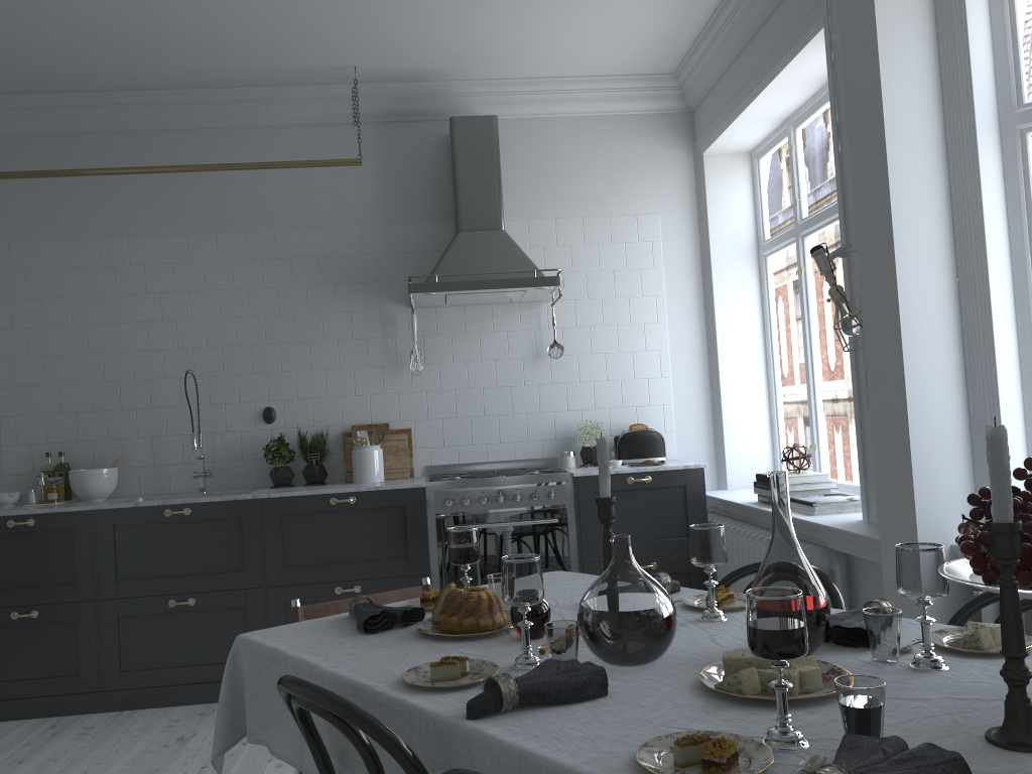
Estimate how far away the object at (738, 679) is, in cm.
148.4
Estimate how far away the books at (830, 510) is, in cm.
402.8
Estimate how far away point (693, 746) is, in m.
1.205
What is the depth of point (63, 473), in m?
5.010
